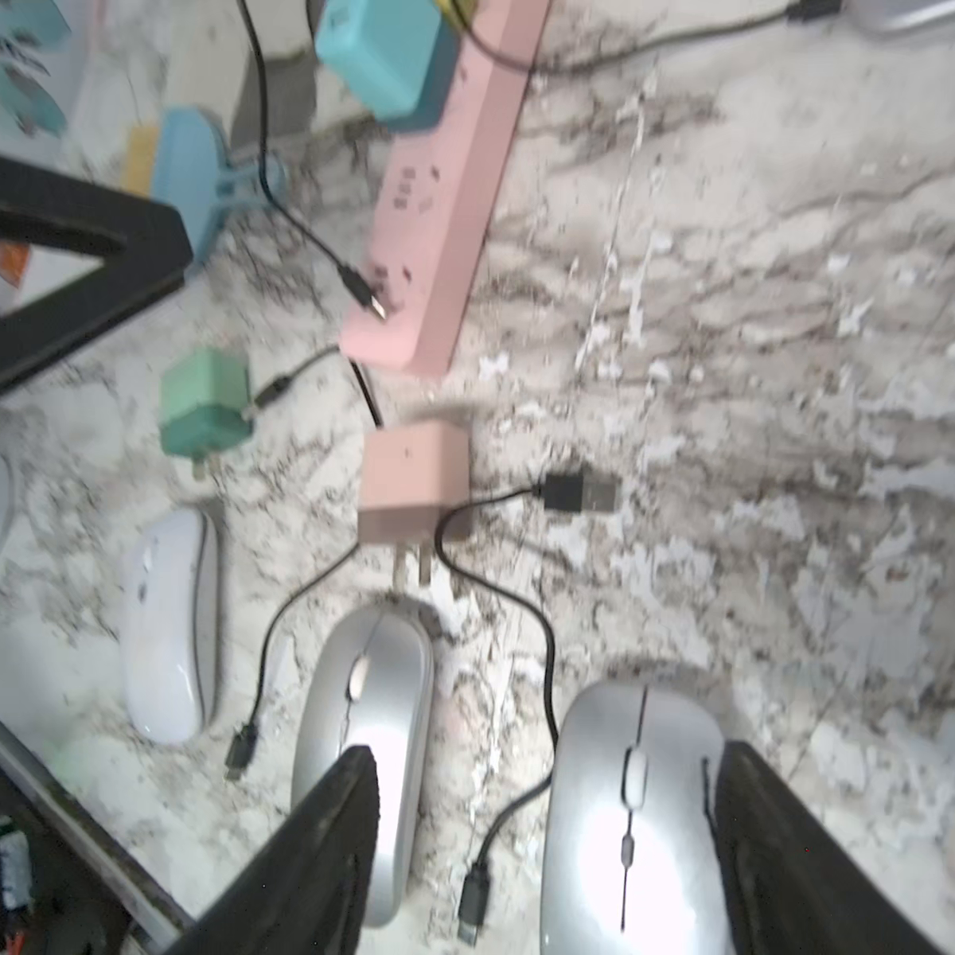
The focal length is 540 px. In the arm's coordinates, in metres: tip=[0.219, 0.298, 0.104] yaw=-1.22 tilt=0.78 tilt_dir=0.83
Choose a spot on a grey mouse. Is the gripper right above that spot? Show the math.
Grey mouse: at (631, 863)
Going straight down, the gripper lands at: (643, 702)
Offset right in the image ≈ -0.004 m
Offset up in the image ≈ -0.040 m
Image right, in the arm's axes = (cos(yaw), sin(yaw)) = (cos(-1.22), sin(-1.22)) = (0.344, -0.939)
Image up, in the arm's axes = (-sin(yaw), cos(yaw)) = (0.939, 0.344)
Move = offset right × image right + offset up × image up = -0.004 × (0.344, -0.939) + (-0.040) × (0.939, 0.344) = (-0.039, -0.010) m
Goal = tip + move = (0.219, 0.298) + (-0.039, -0.010) = (0.180, 0.288) m
Distance to move = √((-0.039)² + (-0.010)²) = 0.040 m
Lined up (within 0.02 m)? 0.040 ≥ 0.02, so no
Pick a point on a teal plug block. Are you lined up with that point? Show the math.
Teal plug block: at (376, 37)
Going straight down, the gripper lands at: (643, 702)
Offset right in the image ≈ -0.076 m
Offset up in the image ≈ 0.214 m
Image right, in the arm's axes = (cos(yaw), sin(yaw)) = (cos(-1.22), sin(-1.22)) = (0.344, -0.939)
Image up, in the arm's axes = (-sin(yaw), cos(yaw)) = (0.939, 0.344)
Move = offset right × image right + offset up × image up = -0.076 × (0.344, -0.939) + 0.214 × (0.939, 0.344) = (0.175, 0.145) m
Goal = tip + move = (0.219, 0.298) + (0.175, 0.145) = (0.394, 0.443) m
Distance to move = √(0.175² + 0.145²) = 0.227 m
Lined up (within 0.02 m)? 0.227 ≥ 0.02, so no
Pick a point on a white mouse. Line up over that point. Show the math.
White mouse: at (169, 571)
Going straight down, the gripper lands at: (643, 702)
Offset right in the image ≈ -0.235 m
Offset up in the image ≈ 0.040 m
Image right, in the arm's axes = (cos(yaw), sin(yaw)) = (cos(-1.22), sin(-1.22)) = (0.344, -0.939)
Image up, in the arm's axes = (-sin(yaw), cos(yaw)) = (0.939, 0.344)
Move = offset right × image right + offset up × image up = -0.235 × (0.344, -0.939) + 0.040 × (0.939, 0.344) = (-0.043, 0.234) m
Goal = tip + move = (0.219, 0.298) + (-0.043, 0.234) = (0.176, 0.532) m
Distance to move = √((-0.043)² + 0.234²) = 0.238 m
Lined up before moving (within 0.02 m)? 0.238 ≥ 0.02, so no
